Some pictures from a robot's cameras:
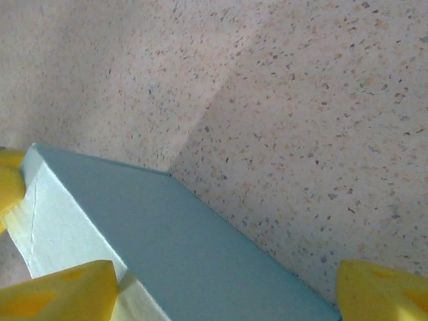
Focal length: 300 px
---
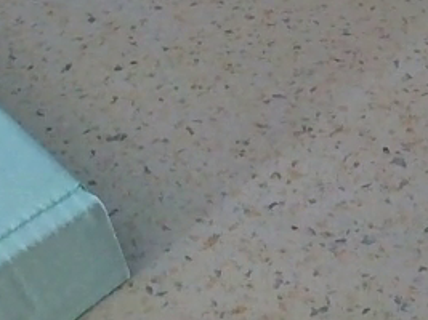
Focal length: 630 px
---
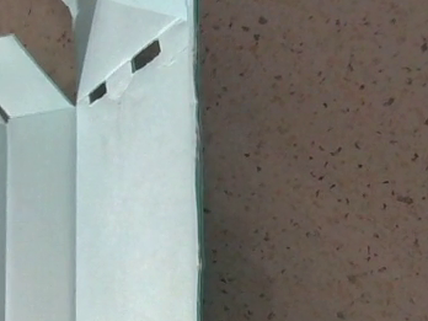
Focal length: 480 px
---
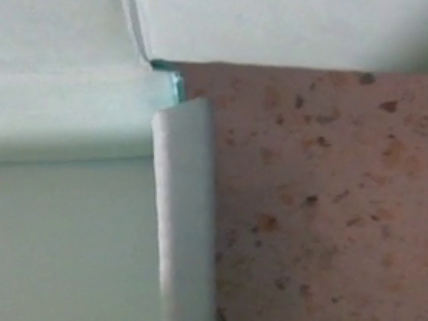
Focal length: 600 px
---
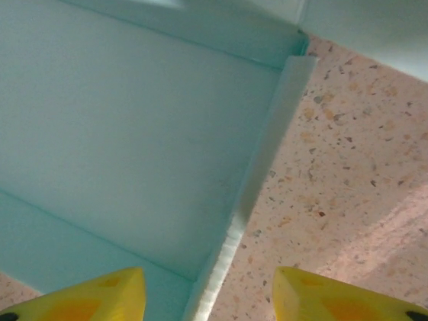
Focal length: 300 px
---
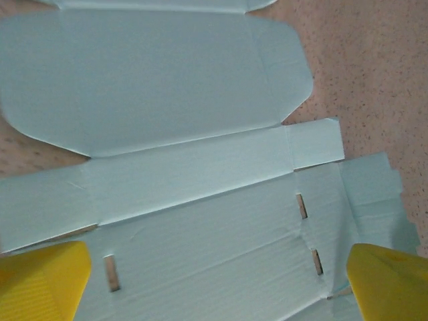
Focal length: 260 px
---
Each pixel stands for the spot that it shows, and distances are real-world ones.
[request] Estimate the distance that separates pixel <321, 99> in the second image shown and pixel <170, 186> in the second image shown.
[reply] 6.7 cm.
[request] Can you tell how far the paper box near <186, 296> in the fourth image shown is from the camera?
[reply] 6.3 cm.
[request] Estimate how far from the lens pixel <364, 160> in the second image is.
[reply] 21.7 cm.
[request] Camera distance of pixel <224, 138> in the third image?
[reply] 23.1 cm.
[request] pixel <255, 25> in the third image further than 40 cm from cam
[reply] No.
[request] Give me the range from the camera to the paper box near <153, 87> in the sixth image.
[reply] 18.1 cm.
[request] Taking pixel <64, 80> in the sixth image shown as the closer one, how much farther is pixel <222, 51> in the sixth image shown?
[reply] 4.8 cm.
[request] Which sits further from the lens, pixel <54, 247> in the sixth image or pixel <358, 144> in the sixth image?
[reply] Pixel <358, 144> in the sixth image.
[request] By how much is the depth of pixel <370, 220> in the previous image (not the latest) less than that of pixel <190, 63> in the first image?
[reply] 12.1 cm.
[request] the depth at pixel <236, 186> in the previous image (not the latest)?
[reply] 12.5 cm.
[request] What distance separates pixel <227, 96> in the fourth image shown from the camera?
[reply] 11.2 cm.
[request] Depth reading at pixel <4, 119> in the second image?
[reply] 18.7 cm.
